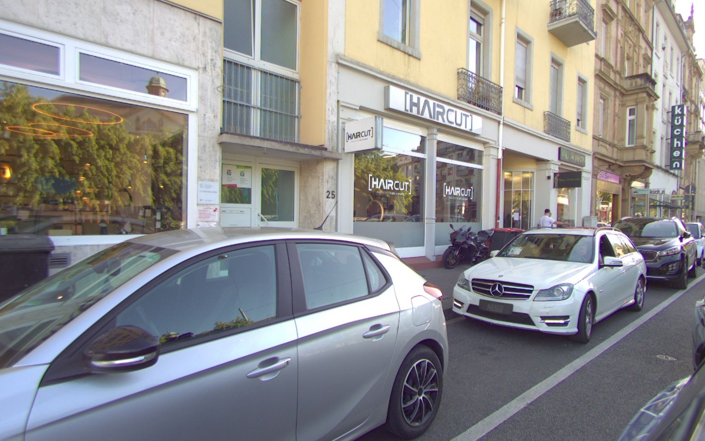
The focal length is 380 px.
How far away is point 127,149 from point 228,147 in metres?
4.79

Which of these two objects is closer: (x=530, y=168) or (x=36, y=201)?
(x=36, y=201)

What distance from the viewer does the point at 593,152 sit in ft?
60.2

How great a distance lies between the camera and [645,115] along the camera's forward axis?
2082cm

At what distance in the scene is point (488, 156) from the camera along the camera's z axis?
12194mm

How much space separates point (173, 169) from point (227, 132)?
5.58 ft

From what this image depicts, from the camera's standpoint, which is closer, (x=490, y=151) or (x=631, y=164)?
(x=490, y=151)

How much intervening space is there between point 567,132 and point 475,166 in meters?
6.48

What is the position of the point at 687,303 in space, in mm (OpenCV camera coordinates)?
(6140, 1469, 7164)

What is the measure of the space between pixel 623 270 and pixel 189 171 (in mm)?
6831

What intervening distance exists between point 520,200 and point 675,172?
2326 centimetres

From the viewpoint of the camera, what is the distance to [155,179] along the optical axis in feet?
26.1

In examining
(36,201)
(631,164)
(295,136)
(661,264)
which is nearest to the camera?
(295,136)

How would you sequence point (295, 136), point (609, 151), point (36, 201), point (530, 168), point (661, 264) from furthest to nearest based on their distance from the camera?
point (609, 151)
point (530, 168)
point (36, 201)
point (661, 264)
point (295, 136)

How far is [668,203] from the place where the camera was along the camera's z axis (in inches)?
1173

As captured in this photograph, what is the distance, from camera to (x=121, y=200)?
10354mm

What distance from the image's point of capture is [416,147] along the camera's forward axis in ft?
33.1

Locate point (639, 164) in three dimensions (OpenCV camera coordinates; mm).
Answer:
(15487, -2905, 20985)

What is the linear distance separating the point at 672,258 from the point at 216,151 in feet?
33.0

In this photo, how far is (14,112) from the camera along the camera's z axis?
1059 centimetres

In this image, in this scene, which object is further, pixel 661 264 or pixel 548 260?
pixel 661 264

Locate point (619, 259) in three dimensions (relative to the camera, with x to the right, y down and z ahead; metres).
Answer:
(3.84, 0.54, 5.58)

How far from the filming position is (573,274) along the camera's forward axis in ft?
16.4
